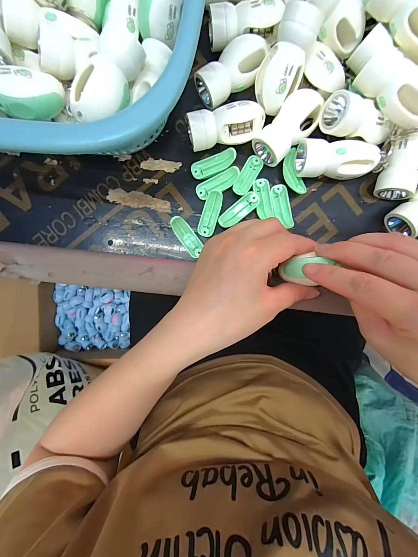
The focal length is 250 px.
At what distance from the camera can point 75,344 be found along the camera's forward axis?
0.842 meters

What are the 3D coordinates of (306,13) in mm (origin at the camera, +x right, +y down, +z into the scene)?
(69, -188, 179)

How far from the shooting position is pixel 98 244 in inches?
9.38

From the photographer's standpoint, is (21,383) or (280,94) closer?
(280,94)

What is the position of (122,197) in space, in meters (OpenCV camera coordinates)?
(-0.081, -0.076, 0.236)

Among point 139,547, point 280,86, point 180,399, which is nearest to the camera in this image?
point 139,547

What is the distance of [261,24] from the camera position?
21.0cm

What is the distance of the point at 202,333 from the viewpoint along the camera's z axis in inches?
7.02

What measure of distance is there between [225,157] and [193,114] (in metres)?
0.042

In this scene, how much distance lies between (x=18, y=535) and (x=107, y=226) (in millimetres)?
241

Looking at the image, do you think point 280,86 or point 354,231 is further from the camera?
point 354,231

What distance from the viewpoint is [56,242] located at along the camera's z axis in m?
0.236

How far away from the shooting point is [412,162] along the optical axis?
0.213 m

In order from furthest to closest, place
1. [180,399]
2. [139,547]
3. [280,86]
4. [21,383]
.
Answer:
[21,383], [180,399], [280,86], [139,547]

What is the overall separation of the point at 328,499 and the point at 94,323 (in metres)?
0.802

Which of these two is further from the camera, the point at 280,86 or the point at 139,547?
the point at 280,86

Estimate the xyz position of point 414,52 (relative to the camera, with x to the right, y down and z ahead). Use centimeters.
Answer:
(15.9, -17.5, 19.6)

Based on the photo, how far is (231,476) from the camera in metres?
0.224

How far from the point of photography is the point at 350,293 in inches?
6.42

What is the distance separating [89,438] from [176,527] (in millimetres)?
107

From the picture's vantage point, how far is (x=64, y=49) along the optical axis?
0.586 feet

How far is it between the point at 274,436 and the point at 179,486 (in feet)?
0.376

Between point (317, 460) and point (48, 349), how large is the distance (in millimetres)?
836
